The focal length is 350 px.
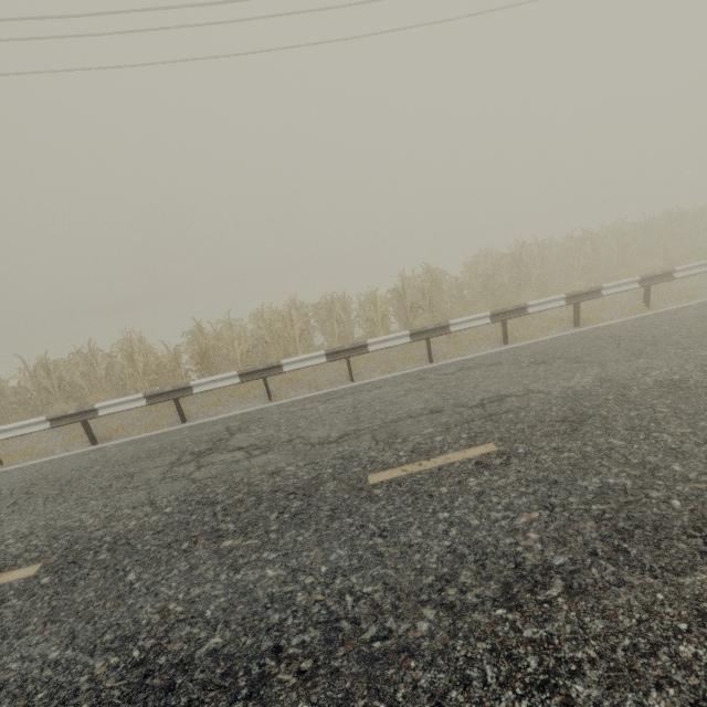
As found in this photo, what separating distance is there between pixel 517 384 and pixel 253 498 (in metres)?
4.76

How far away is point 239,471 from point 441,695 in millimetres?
3849

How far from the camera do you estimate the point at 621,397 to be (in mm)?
5281

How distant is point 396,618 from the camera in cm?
292

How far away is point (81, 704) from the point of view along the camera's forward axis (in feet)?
9.07

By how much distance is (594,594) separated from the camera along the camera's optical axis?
2807 mm

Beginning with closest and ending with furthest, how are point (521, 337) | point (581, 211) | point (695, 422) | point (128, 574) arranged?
point (128, 574) < point (695, 422) < point (521, 337) < point (581, 211)

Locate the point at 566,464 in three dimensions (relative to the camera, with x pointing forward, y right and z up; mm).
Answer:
(4180, 2514, -1313)

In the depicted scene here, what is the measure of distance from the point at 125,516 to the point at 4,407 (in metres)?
9.14

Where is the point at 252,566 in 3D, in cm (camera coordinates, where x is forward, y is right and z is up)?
(367, -105, -221)

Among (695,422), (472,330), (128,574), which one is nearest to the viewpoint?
(128,574)

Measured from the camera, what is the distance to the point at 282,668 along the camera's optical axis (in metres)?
2.73

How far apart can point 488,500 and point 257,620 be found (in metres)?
2.56

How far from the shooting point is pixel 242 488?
16.3 ft

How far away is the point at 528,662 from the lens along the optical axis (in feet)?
8.16

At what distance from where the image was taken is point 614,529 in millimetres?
3285

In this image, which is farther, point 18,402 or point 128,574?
point 18,402

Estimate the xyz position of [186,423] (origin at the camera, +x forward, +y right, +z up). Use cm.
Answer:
(815, -386, -162)

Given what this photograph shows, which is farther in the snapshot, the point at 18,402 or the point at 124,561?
the point at 18,402

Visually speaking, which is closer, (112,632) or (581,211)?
(112,632)
